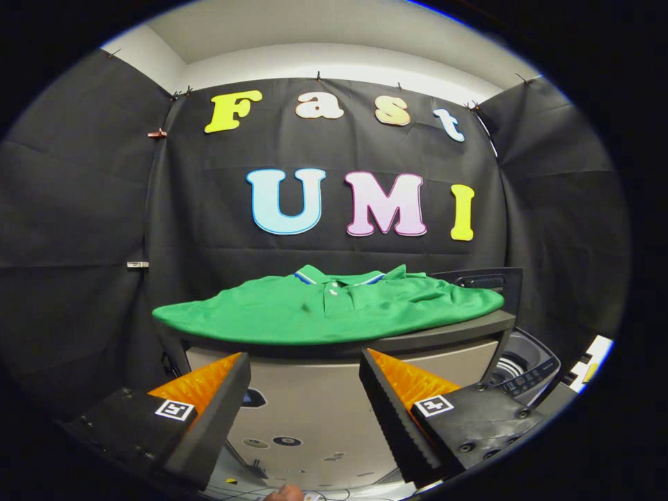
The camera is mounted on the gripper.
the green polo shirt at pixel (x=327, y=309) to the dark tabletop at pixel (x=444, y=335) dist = 5 inches
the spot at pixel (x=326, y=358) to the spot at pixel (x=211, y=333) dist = 4 inches
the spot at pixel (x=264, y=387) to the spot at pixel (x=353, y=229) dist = 32 inches
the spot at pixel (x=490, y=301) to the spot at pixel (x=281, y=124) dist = 41 inches
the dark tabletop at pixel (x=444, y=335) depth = 7 inches
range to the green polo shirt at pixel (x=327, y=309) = 10 inches
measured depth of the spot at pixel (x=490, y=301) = 9 inches
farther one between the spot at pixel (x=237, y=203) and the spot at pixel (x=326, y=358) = the spot at pixel (x=237, y=203)
